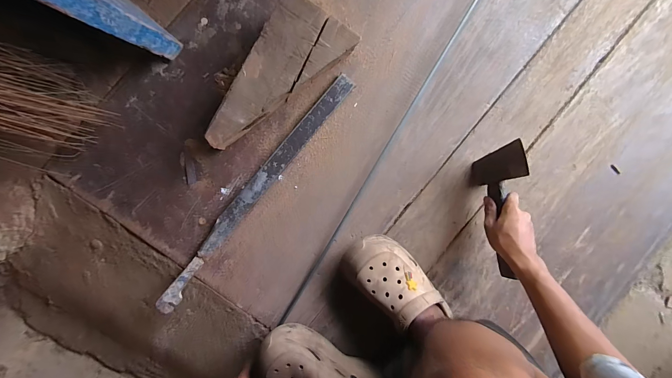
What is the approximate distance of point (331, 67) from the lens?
53.7 cm

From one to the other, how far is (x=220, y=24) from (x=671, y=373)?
4.193ft

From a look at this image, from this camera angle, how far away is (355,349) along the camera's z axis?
1.907 feet

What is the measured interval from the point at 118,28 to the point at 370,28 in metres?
0.399

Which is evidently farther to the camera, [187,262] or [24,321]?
[24,321]

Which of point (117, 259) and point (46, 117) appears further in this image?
point (117, 259)

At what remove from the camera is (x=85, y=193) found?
0.494 m

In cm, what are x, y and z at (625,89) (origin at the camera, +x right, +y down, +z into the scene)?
(63.7, -21.9, 63.2)

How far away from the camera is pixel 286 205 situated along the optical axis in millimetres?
549

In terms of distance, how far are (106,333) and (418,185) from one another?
0.782m

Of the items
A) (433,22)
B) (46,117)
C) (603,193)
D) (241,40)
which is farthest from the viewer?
(603,193)

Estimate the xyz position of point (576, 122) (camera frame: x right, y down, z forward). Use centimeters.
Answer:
(52.1, -14.5, 62.2)

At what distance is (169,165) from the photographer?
0.510m

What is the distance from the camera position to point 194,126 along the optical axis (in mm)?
510

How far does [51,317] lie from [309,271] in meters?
0.626

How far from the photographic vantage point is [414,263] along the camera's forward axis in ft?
1.770

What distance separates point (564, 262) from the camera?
64.2cm

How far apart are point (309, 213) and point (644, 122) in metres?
0.769

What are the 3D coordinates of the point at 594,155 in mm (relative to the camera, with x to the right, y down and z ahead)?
(570, -73, 633)

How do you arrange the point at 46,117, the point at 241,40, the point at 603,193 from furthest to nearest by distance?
1. the point at 603,193
2. the point at 241,40
3. the point at 46,117

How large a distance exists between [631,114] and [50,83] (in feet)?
3.549

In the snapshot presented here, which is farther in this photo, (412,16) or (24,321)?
(24,321)

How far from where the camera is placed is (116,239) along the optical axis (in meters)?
0.524
